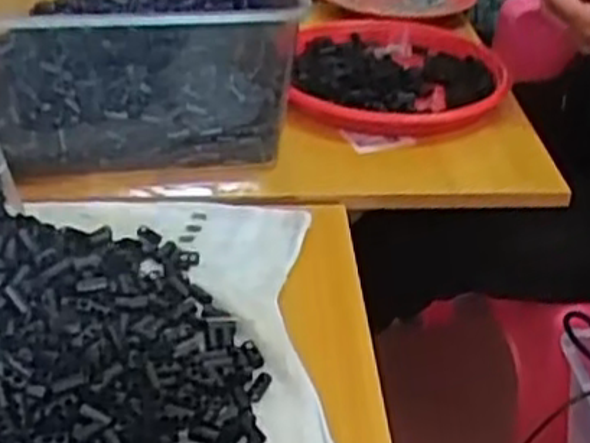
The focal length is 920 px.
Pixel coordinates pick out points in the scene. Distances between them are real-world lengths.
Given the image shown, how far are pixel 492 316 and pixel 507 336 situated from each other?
0.028 m

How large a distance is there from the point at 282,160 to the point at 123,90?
14.0 centimetres

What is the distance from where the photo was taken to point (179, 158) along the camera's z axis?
765mm

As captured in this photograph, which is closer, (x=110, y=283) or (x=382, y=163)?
(x=110, y=283)

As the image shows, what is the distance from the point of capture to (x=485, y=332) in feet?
3.440

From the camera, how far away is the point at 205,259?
26.38 inches

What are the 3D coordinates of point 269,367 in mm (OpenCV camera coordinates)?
(-16, 89, 567)

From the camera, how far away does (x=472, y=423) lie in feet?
3.579

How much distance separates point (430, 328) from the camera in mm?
1022

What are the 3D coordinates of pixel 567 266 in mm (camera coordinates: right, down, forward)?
(314, 52, 1042)

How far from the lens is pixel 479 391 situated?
1.078 meters

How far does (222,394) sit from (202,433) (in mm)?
32

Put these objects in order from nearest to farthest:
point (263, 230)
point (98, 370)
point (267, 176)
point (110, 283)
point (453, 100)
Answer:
1. point (98, 370)
2. point (110, 283)
3. point (263, 230)
4. point (267, 176)
5. point (453, 100)

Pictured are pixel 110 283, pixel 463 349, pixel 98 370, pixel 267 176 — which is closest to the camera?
pixel 98 370

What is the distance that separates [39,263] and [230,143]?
0.231 m

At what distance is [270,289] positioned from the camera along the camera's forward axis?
64.7 centimetres

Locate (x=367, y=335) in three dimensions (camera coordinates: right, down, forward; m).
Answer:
(0.060, 0.094, 0.762)

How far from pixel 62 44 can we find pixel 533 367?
613 millimetres

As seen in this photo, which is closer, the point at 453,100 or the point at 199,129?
the point at 199,129

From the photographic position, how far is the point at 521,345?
1.031 metres

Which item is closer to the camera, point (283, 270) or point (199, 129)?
point (283, 270)

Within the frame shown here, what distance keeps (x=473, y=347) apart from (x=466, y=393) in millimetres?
62

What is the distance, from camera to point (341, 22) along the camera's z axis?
1.054 meters
